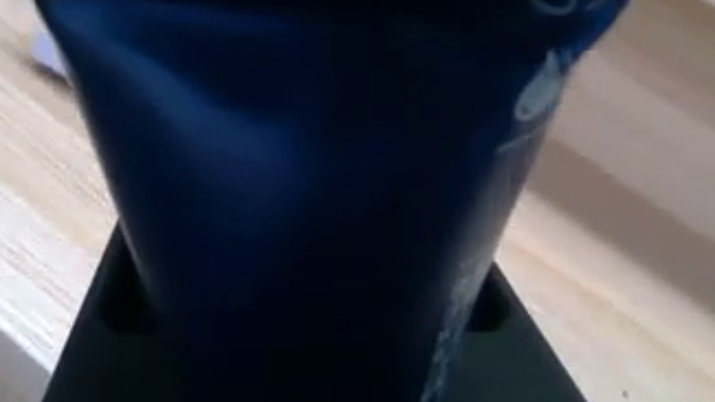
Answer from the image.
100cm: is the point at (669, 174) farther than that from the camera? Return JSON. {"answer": false}
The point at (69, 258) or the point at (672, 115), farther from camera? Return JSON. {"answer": "point at (672, 115)"}
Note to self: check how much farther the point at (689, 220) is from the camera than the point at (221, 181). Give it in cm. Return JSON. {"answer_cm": 55.5}
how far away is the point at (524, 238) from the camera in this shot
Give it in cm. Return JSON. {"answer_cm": 45.7}
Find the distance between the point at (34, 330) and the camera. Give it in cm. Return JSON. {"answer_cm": 23.2}
